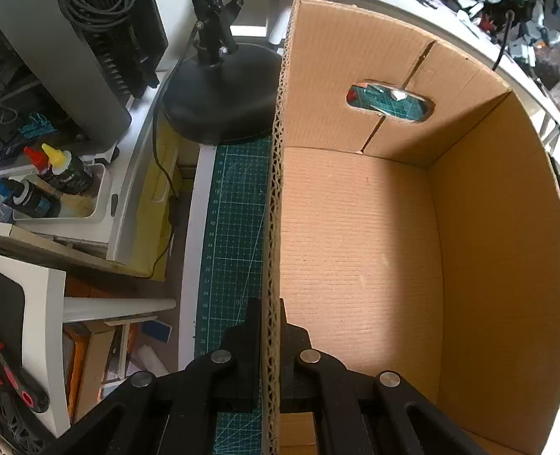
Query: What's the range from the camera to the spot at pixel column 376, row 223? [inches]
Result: I'd estimate 8.8 in.
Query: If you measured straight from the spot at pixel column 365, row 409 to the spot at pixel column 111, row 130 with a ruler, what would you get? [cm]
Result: Just about 37.8 cm.
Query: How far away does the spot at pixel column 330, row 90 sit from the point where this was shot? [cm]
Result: Around 16.7 cm.
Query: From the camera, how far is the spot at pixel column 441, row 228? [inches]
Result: Estimated at 8.8 in.
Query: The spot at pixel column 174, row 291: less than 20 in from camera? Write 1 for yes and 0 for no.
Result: 0
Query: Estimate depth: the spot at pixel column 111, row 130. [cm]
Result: Around 27.0 cm.
